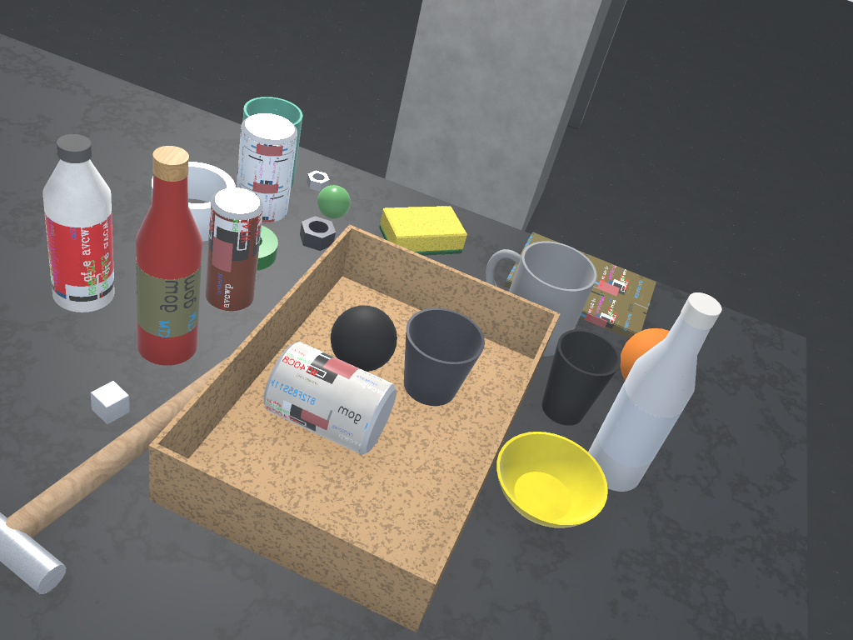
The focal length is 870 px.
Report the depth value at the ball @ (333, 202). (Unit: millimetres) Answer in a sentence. I'd say 1098 millimetres.
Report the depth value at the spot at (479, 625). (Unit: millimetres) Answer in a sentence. I'd say 745 millimetres.
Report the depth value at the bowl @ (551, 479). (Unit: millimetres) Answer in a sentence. I'd say 876 millimetres.
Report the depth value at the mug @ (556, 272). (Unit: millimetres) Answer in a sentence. I'd say 1039 millimetres.
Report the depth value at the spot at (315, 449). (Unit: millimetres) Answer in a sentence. I'd say 843 millimetres.
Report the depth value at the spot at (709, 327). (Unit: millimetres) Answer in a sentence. I'd say 760 millimetres.
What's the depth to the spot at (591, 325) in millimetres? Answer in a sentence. The camera is 1079 millimetres from the spot at (591, 325).
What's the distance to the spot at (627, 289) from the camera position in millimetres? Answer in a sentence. It's roughly 1130 millimetres from the lens.
